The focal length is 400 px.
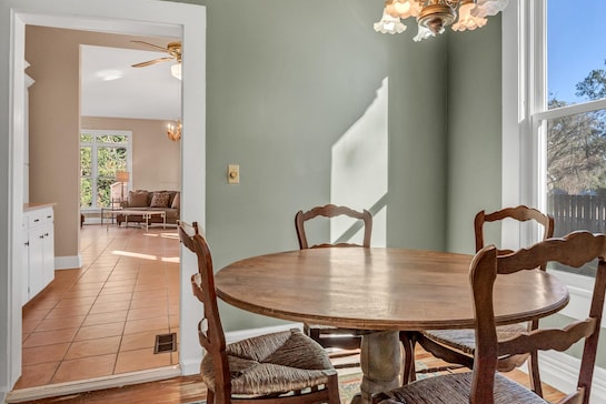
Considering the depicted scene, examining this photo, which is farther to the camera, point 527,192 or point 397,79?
point 397,79

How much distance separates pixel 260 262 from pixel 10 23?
189cm

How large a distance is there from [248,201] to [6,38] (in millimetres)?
1571

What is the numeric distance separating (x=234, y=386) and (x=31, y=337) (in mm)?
2412

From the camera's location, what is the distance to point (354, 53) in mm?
2891

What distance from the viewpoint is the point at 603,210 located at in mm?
2064

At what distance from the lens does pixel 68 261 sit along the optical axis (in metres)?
5.11

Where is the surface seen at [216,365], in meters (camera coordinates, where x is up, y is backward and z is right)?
(-0.51, -1.27, -0.27)

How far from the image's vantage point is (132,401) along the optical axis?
2170 mm

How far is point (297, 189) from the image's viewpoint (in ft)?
9.12

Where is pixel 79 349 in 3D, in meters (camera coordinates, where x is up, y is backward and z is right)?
(-0.98, -2.76, -1.49)

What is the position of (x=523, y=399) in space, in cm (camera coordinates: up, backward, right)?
(-58, -117, 65)

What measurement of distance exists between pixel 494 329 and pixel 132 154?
457 inches

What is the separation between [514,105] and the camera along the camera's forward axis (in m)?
2.47

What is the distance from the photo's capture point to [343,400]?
2133 mm

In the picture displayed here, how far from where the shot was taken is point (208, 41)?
8.28ft

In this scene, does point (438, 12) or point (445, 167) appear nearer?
point (438, 12)

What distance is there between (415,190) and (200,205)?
1622mm

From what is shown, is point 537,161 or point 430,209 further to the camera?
point 430,209

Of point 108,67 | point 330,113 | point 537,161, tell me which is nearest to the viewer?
point 537,161

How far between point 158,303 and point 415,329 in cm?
327

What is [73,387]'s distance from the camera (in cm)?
227

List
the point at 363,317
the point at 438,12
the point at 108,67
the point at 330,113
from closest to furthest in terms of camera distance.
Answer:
the point at 363,317 < the point at 438,12 < the point at 330,113 < the point at 108,67
